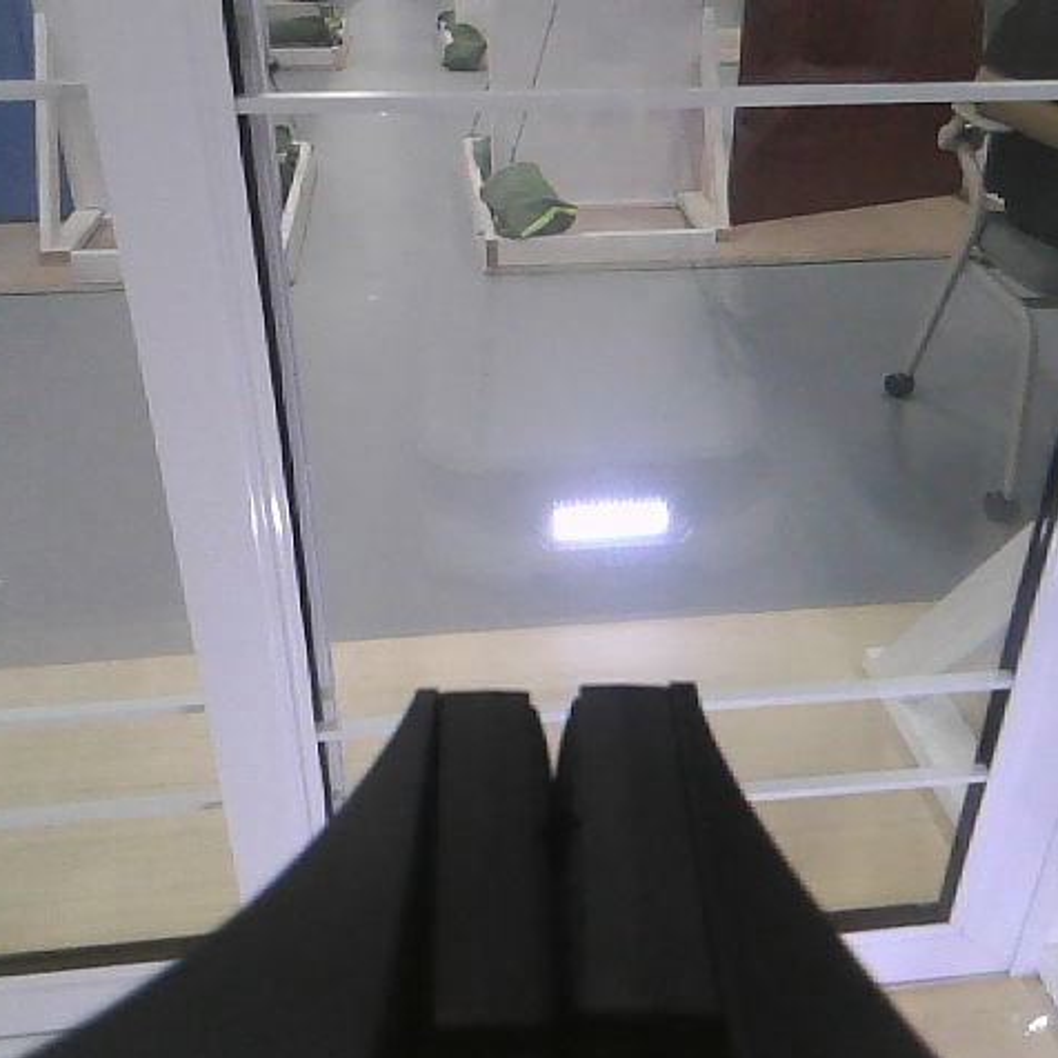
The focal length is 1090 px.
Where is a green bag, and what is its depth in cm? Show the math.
Pixel: (525, 210)
Edge pixels: (493, 176), (552, 234)
Size in pixels = √((552 - 493)² + (234 - 176)²) = 83 px
Real size ≈ 4.9 cm
Depth = focal length × real size / size in pixels = 1090 × 4.9 / 83 = 64.3 cm
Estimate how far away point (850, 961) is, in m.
0.076
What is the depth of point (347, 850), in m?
0.085
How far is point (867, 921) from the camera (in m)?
1.037
